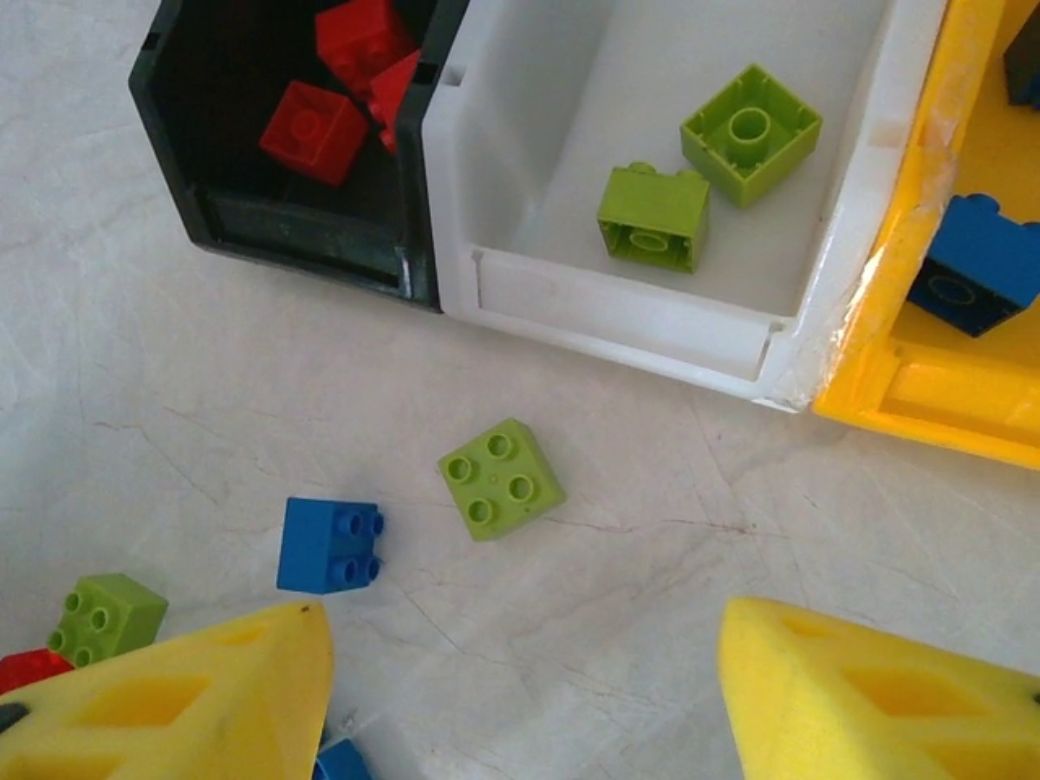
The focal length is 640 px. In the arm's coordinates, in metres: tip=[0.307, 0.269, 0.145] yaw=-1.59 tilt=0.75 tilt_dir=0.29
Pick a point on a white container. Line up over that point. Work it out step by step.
White container: at (618, 309)
Spot straight below the gripper: (627, 586)
Gap right in the picture ≈ 0.006 m
Gap up in the picture ≈ 0.082 m
Picture right, in the arm's axes = (cos(yaw), sin(yaw)) = (cos(-1.59), sin(-1.59)) = (-0.019, -1.000)
Picture up, in the arm's axes = (-sin(yaw), cos(yaw)) = (1.000, -0.019)
Move = gap right · picture right + gap up · picture up = 0.006 · (-0.019, -1.000) + 0.082 · (1.000, -0.019) = (0.082, -0.008) m
Target = tip + move = (0.307, 0.269) + (0.082, -0.008) = (0.389, 0.261) m
Distance to move = √(0.082² + (-0.008)²) = 0.082 m
Lined up already (within 0.02 m)? 0.082 ≥ 0.02, so no
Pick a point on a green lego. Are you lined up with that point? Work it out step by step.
Green lego: at (501, 476)
Spot straight below the gripper: (627, 586)
Gap right in the picture ≈ -0.038 m
Gap up in the picture ≈ 0.036 m
Picture right, in the arm's axes = (cos(yaw), sin(yaw)) = (cos(-1.59), sin(-1.59)) = (-0.019, -1.000)
Picture up, in the arm's axes = (-sin(yaw), cos(yaw)) = (1.000, -0.019)
Move = gap right · picture right + gap up · picture up = -0.038 · (-0.019, -1.000) + 0.036 · (1.000, -0.019) = (0.037, 0.037) m
Target = tip + move = (0.307, 0.269) + (0.037, 0.037) = (0.344, 0.306) m
Distance to move = √(0.037² + 0.037²) = 0.052 m
Lined up (within 0.02 m)? 0.052 ≥ 0.02, so no
